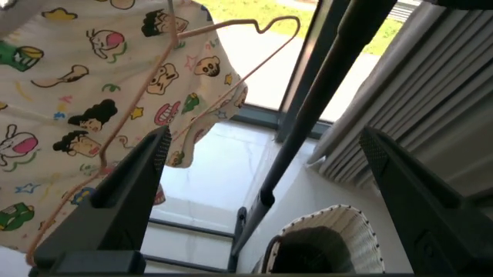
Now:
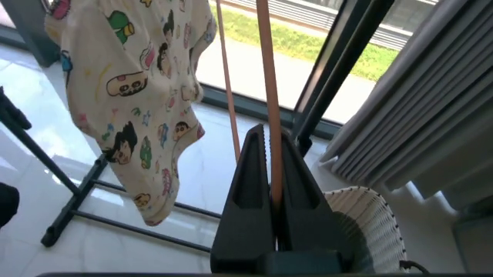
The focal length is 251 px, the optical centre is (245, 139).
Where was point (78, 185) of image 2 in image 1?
hidden
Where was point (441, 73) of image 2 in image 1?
[424, 80]
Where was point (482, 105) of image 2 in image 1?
[467, 109]
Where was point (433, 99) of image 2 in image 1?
[417, 105]
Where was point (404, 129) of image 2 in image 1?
[388, 134]
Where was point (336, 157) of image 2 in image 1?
[324, 157]
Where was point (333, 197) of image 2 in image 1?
[314, 218]
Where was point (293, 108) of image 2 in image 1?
[277, 108]
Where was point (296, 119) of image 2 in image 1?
[282, 120]
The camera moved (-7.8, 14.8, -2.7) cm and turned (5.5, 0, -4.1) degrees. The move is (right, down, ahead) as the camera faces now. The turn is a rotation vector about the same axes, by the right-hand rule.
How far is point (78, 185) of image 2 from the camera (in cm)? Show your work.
In image 1: hidden, so can't triangulate
Depth by eye ≈ 104.9 cm
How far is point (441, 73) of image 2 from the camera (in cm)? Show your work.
In image 1: (424, 80)
Lens distortion: small
With the camera's turn undone = (424, 80) rotated by (-5.5, 0, 4.1) degrees = (424, 118)
Shift in y = 118 − 73 = 45 px
Pixels from centre = 118 − 139 = -21 px
Depth = (focal length × move down − pixels from centre × move ahead) / shift = (251 × 14.8 − (-21) × (-2.7)) / 45 = (3714.8 − 56.7) / 45 = 3658.1 / 45 = 81.3 cm
